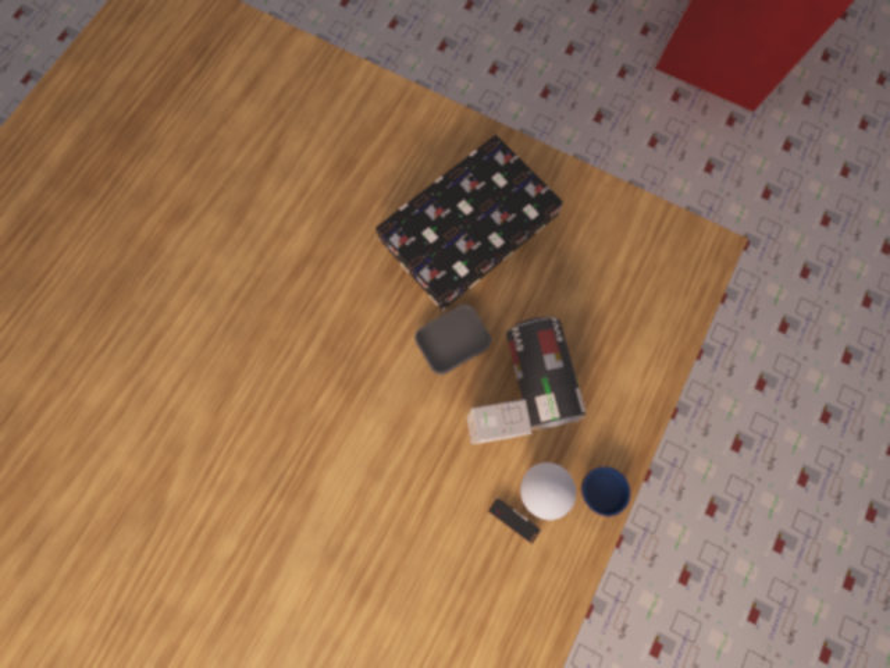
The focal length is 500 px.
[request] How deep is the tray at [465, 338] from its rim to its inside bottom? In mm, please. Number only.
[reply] 8
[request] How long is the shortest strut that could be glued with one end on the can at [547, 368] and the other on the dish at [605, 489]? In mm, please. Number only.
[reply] 57
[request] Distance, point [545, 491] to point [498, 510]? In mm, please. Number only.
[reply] 72
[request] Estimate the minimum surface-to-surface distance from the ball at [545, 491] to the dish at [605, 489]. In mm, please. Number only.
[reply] 13
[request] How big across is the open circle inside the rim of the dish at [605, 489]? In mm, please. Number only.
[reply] 49
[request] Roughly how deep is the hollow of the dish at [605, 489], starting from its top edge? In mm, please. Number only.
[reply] 14
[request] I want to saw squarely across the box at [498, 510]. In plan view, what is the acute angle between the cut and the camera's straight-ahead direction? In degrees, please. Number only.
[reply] 36
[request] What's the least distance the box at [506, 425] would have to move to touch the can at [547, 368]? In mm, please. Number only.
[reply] 14
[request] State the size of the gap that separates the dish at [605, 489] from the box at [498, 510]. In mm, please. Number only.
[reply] 59
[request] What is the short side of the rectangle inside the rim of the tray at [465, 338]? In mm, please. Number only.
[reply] 59
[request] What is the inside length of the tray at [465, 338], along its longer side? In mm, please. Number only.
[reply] 78
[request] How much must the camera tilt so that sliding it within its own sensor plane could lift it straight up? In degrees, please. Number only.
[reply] 77
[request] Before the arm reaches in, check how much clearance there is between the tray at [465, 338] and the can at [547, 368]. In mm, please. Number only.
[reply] 21
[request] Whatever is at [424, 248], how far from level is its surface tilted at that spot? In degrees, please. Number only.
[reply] 0
